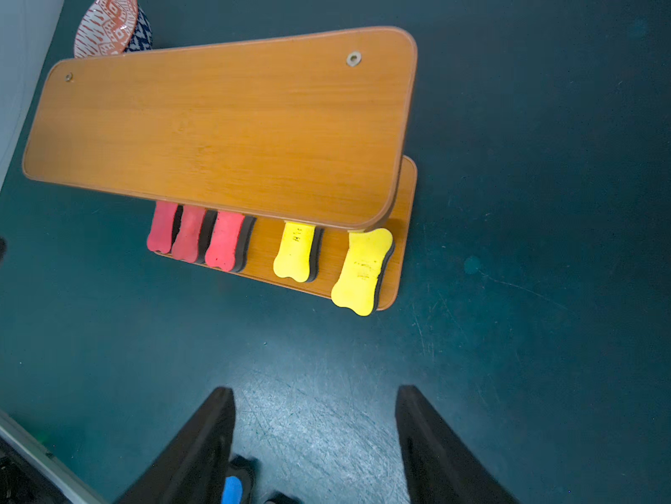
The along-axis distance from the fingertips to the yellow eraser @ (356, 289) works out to 0.136 m.
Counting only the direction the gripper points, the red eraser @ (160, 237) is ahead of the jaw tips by 0.229 m.
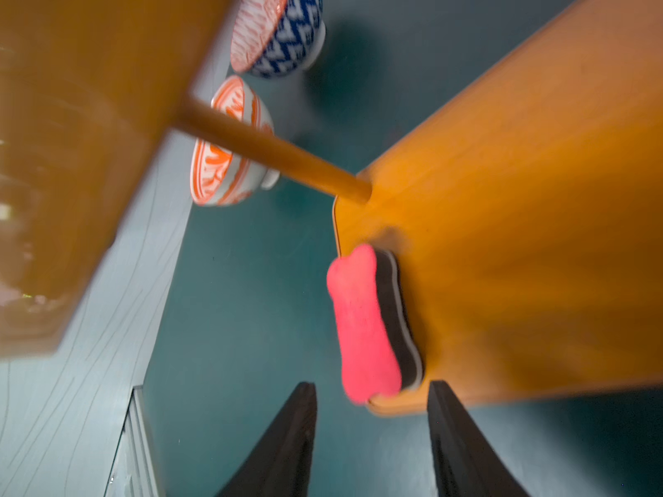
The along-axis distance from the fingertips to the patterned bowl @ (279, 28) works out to 0.208 m.
